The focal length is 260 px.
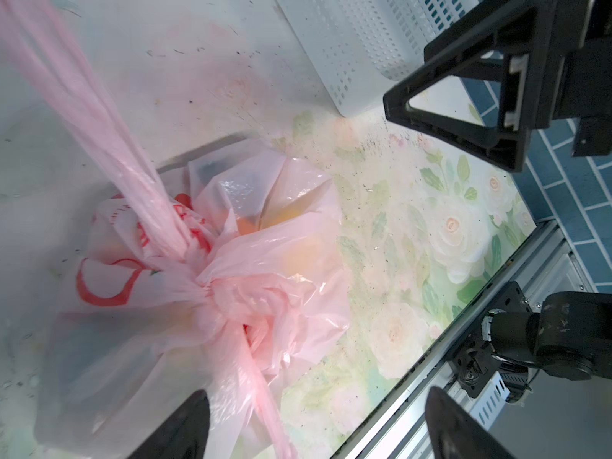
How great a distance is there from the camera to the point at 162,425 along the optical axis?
3.04 inches

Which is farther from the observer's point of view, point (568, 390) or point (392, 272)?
point (568, 390)

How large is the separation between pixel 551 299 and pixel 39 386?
537 millimetres

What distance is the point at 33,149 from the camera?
24.1cm

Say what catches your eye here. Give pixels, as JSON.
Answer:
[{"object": "plastic bag", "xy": [287, 254]}]

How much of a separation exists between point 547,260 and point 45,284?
0.735m

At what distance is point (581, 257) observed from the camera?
0.502 meters

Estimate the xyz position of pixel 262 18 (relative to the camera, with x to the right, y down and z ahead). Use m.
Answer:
(-0.056, -0.261, 0.361)

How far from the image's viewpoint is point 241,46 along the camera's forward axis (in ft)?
1.113

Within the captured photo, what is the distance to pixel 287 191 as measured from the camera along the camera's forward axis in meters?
0.215

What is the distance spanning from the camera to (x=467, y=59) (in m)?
0.142

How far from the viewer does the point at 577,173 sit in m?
0.468

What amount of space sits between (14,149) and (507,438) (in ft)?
2.199

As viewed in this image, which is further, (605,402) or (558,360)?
(605,402)

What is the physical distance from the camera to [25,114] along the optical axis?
24.5 centimetres

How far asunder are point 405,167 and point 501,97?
27.2cm

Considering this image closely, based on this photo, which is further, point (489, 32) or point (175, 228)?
point (175, 228)

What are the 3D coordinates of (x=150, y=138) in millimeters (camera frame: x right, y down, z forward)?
(-158, -86, 276)
